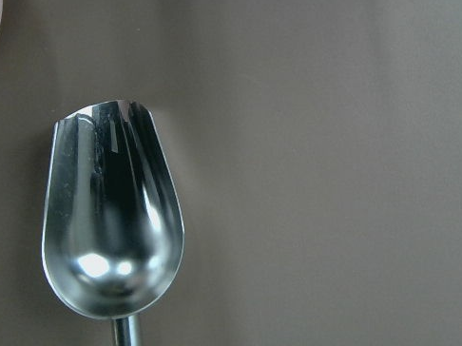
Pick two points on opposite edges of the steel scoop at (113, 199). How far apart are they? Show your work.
Actual size ~ 15.1 cm
Edges: (113, 101), (113, 323)
Apparent size = 323 - 101 = 222 px
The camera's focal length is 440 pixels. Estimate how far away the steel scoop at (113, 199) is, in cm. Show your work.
Depth = focal length * actual size / apparent size = 440 * 15.1 / 222 = 29.9 cm
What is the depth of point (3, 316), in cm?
33.6
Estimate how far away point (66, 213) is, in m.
0.30
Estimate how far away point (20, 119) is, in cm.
33.4
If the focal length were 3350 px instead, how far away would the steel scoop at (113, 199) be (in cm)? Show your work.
Depth = focal length * actual size / apparent size = 3350 * 15.1 / 222 = 227.9 cm
